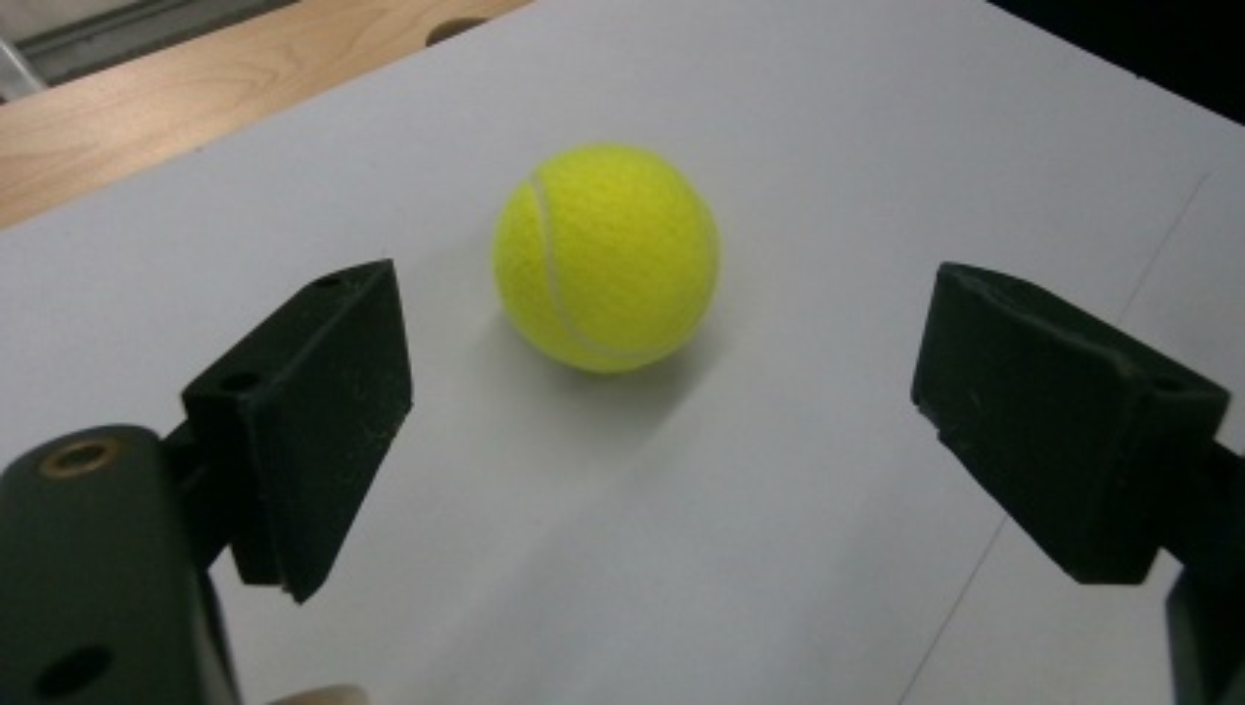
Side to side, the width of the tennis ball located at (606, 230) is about 0.062 metres.
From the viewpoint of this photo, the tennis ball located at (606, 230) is 0.163 metres away.
